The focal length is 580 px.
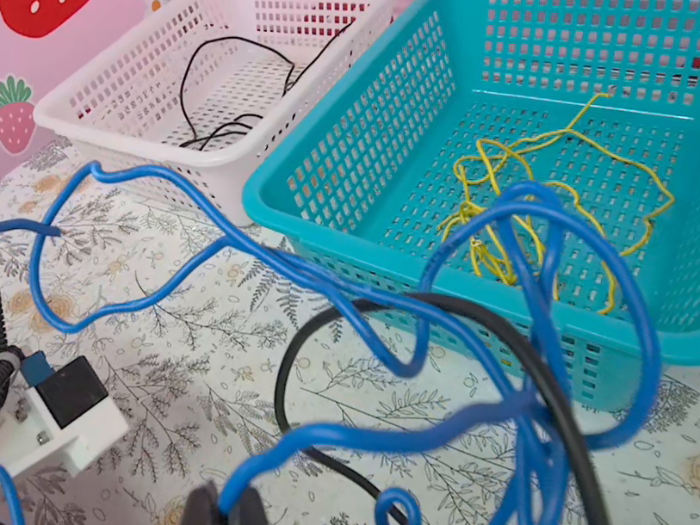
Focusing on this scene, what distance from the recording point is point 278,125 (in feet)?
1.405

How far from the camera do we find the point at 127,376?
41.6 centimetres

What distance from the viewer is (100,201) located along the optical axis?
0.564 meters

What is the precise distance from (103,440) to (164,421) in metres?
0.121

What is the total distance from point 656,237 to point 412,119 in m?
0.197

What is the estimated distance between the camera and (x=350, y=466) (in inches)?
14.20

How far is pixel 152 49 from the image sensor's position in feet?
1.987

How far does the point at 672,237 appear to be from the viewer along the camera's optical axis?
0.440 metres

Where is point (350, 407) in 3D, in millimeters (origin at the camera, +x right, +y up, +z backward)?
(-5, -84, -386)

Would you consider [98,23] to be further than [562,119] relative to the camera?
Yes

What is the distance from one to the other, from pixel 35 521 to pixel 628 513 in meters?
0.331

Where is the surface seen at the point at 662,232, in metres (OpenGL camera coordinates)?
(0.203, 0.023, -0.447)

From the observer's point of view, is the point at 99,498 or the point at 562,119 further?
the point at 562,119

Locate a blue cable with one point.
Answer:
(341, 432)

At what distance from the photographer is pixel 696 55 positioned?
1.657ft

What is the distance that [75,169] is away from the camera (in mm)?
611

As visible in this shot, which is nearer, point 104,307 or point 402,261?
point 402,261

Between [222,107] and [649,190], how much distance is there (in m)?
0.415
